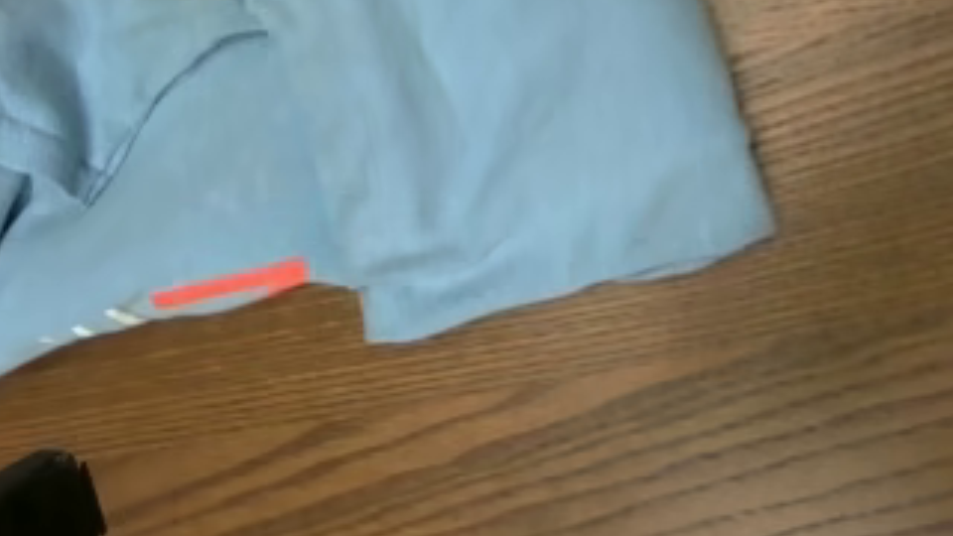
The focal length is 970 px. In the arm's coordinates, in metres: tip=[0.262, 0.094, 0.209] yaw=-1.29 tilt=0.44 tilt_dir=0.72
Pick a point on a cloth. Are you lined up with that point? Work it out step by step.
Cloth: pixel (311, 52)
Going straight down, the gripper lands at: (675, 253)
Offset right in the image ~ -0.112 m
Offset up in the image ~ 0.058 m
Image right, in the arm's axes = (cos(yaw), sin(yaw)) = (cos(-1.29), sin(-1.29)) = (0.277, -0.961)
Image up, in the arm's axes = (-sin(yaw), cos(yaw)) = (0.961, 0.277)
Move = offset right * image right + offset up * image up = -0.112 * (0.277, -0.961) + 0.058 * (0.961, 0.277) = (0.025, 0.124) m
Goal = tip + move = (0.262, 0.094) + (0.025, 0.124) = (0.287, 0.218) m
Length of the move = sqrt(0.025**2 + 0.124**2) = 0.126 m
Lined up (within 0.02 m)? 0.126 >= 0.02, so no
